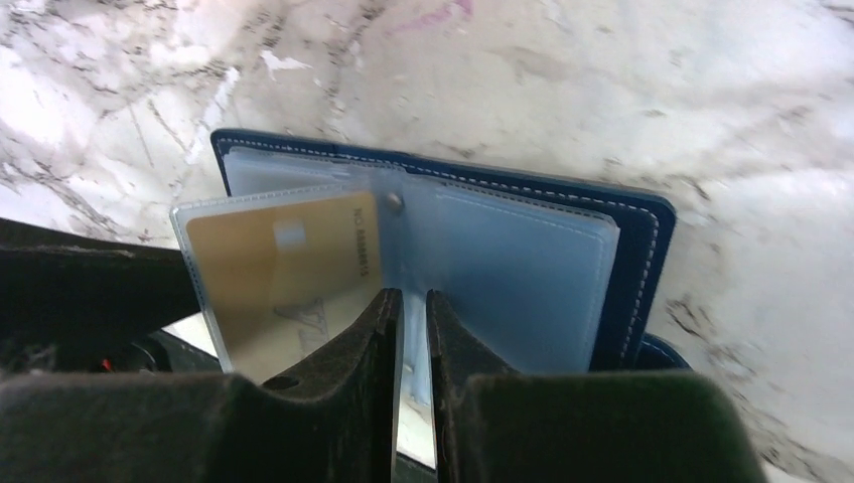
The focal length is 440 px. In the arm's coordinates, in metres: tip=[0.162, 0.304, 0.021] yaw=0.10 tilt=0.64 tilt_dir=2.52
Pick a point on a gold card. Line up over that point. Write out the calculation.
Gold card: at (286, 257)
Going straight down, the gripper lands at: (417, 295)
Gap right in the picture: about -0.030 m
Gap up in the picture: about 0.021 m
Picture right, in the arm's axes = (cos(yaw), sin(yaw)) = (cos(0.10), sin(0.10)) = (0.995, 0.100)
Picture up, in the arm's axes = (-sin(yaw), cos(yaw)) = (-0.100, 0.995)
Move = gap right * picture right + gap up * picture up = -0.030 * (0.995, 0.100) + 0.021 * (-0.100, 0.995) = (-0.032, 0.018) m
Target = tip + move = (0.162, 0.304) + (-0.032, 0.018) = (0.130, 0.322) m
Length of the move = sqrt((-0.032)^2 + 0.018^2) = 0.037 m
Lined up to begin with (within 0.02 m)? 0.037 >= 0.02, so no
